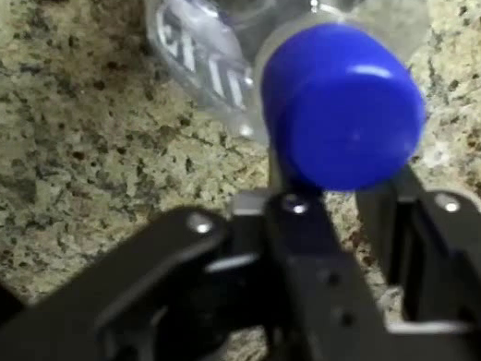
the blue cap at column 355, row 130 width ... 1in.
the blue cap at column 355, row 130 distance from lens ... 5in.
